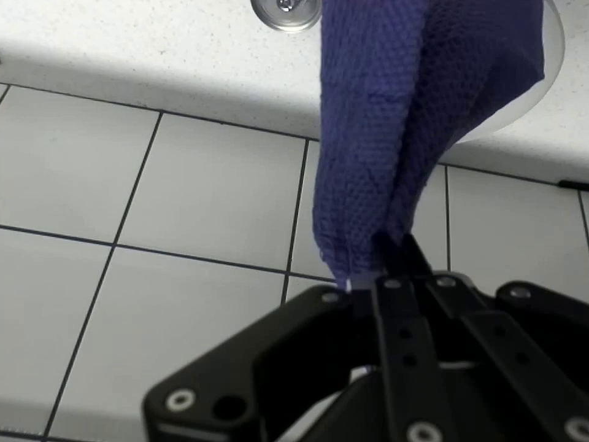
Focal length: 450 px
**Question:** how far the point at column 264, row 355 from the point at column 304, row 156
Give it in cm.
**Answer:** 54.5

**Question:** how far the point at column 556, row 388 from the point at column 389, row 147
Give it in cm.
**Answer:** 8.1

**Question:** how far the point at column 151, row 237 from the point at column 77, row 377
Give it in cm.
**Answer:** 17.6

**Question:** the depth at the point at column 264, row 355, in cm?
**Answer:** 9.9

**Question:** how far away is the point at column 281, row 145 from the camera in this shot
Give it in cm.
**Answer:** 63.1

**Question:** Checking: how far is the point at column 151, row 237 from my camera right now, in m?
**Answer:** 0.569

